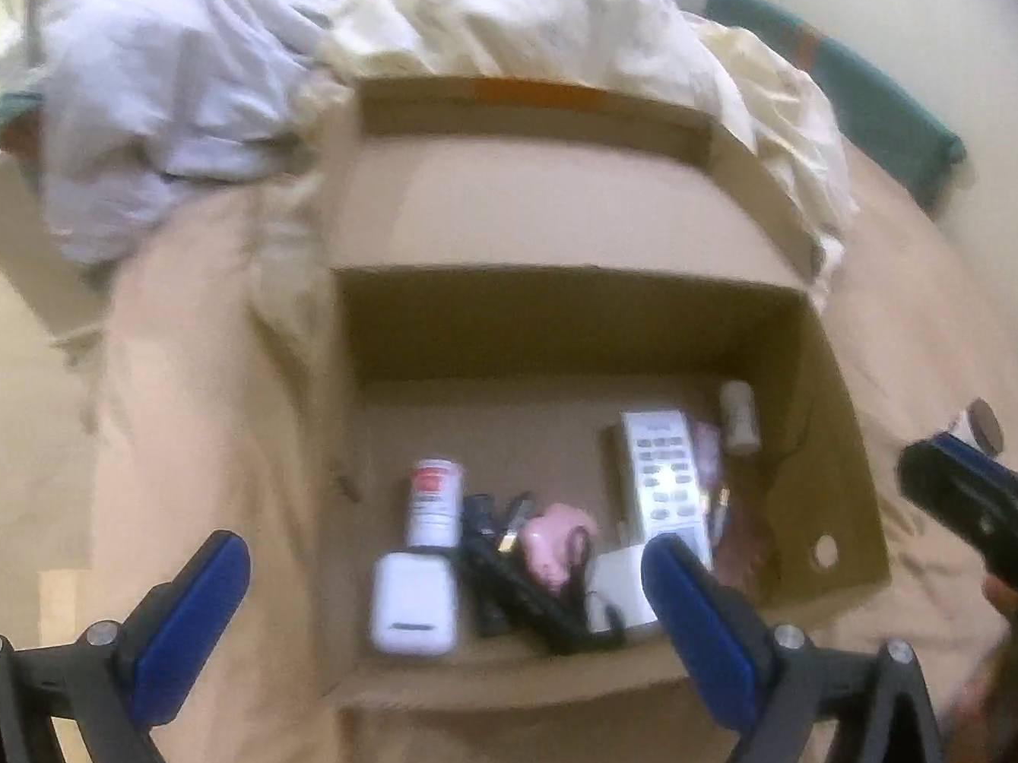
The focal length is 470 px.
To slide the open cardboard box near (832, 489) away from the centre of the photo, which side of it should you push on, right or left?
left

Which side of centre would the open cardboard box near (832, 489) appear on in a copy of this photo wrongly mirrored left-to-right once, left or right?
left

